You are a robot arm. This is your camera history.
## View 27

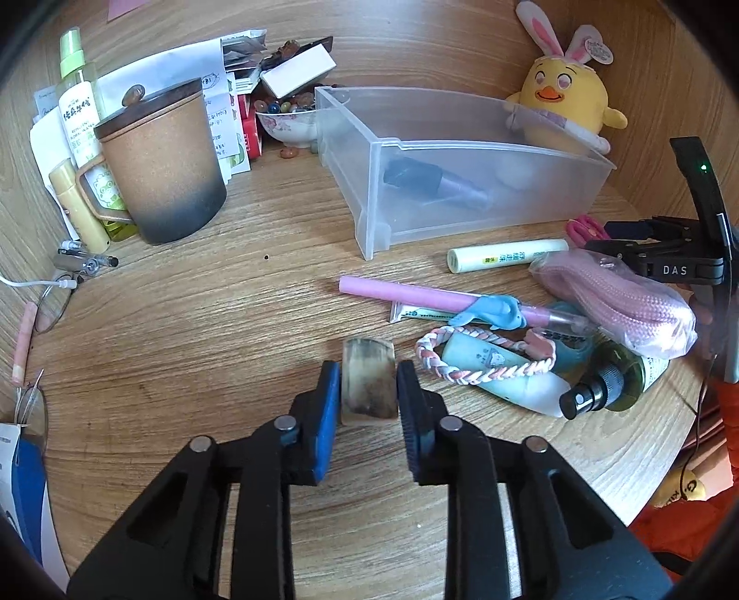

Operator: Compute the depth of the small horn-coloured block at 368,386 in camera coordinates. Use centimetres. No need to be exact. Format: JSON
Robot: {"answer_cm": 11}
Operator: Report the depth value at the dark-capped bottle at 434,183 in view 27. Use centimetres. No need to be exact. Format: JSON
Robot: {"answer_cm": 15}
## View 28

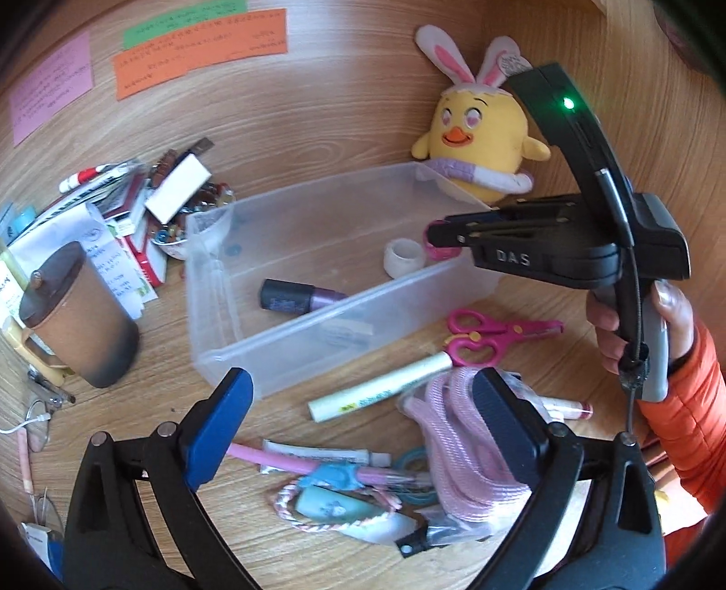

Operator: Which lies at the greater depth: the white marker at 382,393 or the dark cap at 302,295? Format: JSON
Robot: {"answer": "dark cap"}
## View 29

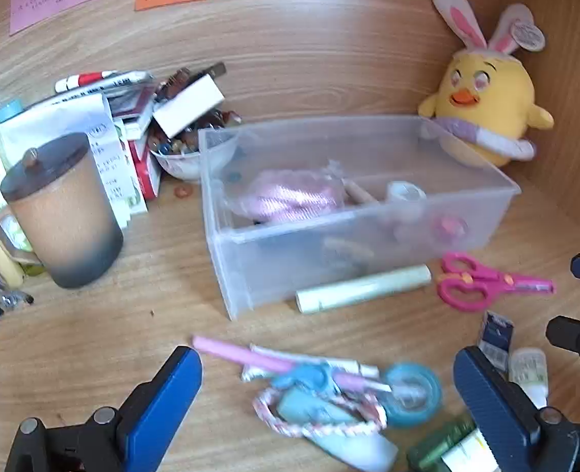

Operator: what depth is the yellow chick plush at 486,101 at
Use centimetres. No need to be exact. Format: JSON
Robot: {"answer_cm": 31}
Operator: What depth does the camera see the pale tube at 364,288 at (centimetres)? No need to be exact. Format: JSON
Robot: {"answer_cm": 22}
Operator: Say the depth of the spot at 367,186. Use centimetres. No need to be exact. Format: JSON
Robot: {"answer_cm": 34}
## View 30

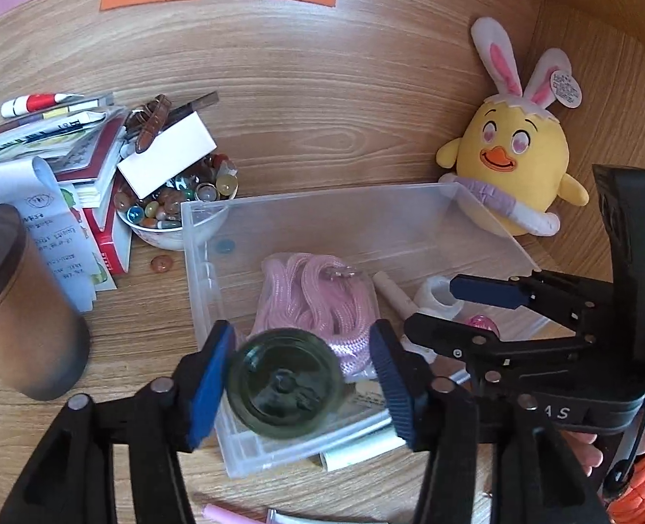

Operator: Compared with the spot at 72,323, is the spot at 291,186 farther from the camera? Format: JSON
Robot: {"answer": true}
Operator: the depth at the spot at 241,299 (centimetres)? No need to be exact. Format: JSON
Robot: {"answer_cm": 23}
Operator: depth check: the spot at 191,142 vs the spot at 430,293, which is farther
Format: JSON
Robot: {"answer": "spot at 430,293"}
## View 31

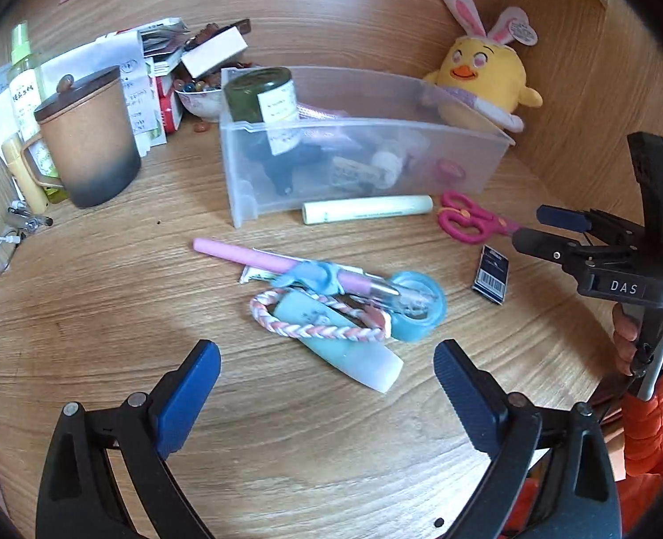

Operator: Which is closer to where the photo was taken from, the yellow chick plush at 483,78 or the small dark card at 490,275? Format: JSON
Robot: {"answer": "small dark card"}
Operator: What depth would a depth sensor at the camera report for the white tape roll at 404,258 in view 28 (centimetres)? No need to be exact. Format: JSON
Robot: {"answer_cm": 25}
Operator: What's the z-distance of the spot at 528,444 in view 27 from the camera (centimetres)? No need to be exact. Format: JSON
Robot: {"answer_cm": 6}
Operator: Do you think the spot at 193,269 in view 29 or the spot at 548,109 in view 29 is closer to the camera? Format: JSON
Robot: {"answer": "spot at 193,269 in view 29"}
